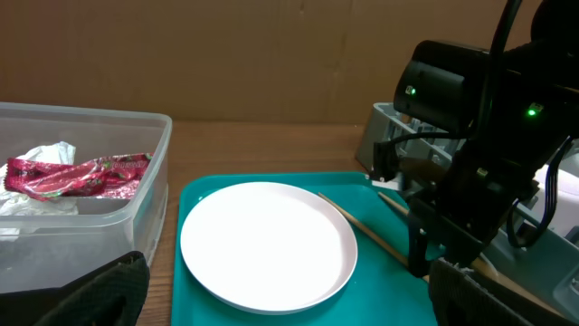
Prompt: Who's farther from the camera here, the spot at pixel column 344, row 238 or the spot at pixel column 240, row 53?
Response: spot at pixel column 240, row 53

Prompt: If I'm looking through this camera, how far away is the spot at pixel column 92, row 260? (in inches) A rough figure will do.
Response: 8

Prompt: Which of the spot at pixel column 289, row 117 and the spot at pixel column 165, row 59 is at the greater distance from the camera?
Response: spot at pixel column 289, row 117

Prompt: Where along the depth axis is the spot at pixel column 93, row 46, counting from the camera? (in inches) A rough figure will do.
Response: 19

Prompt: Along the viewing direction, how far away is the spot at pixel column 479, row 177? (in inches) A rough figure will do.
Response: 9

Prompt: Checking: how far is the spot at pixel column 344, row 238 from the spot at pixel column 289, row 117? (in inches) A rough figure will do.
Response: 14

